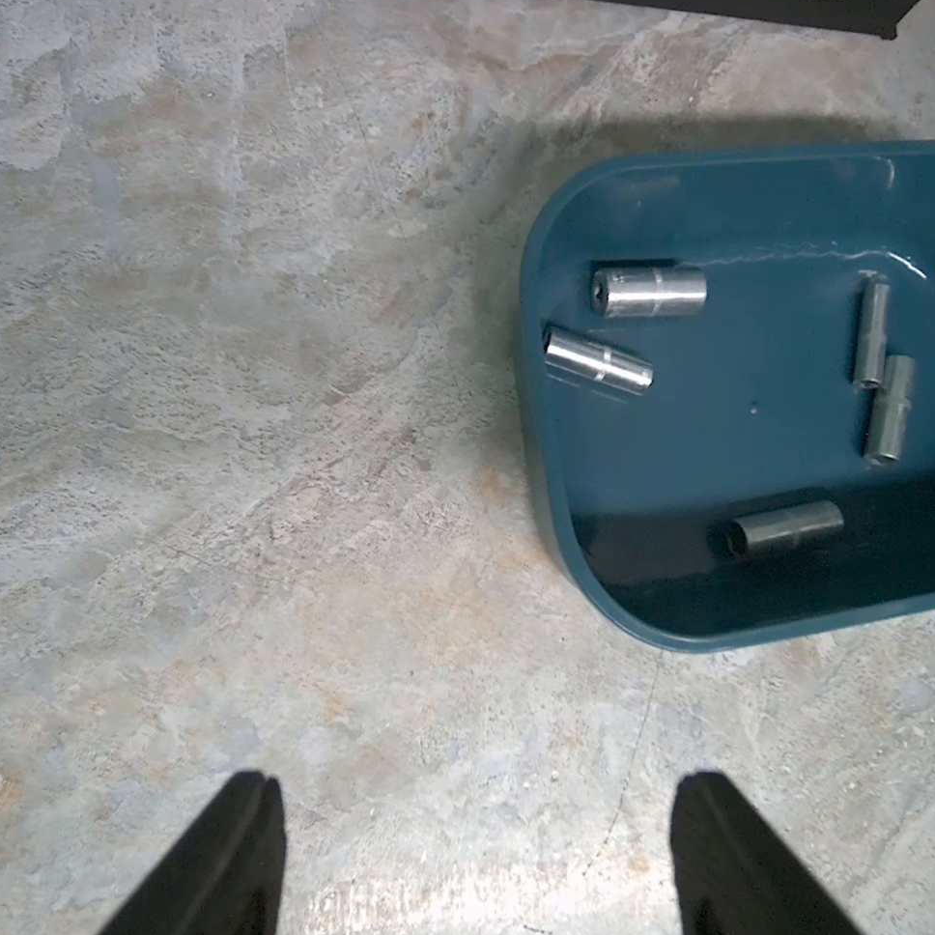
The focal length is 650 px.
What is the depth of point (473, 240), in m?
0.29
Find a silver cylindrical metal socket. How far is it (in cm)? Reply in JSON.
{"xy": [892, 400], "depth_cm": 30.1}
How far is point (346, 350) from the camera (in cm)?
27.1
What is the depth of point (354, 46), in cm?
29.2
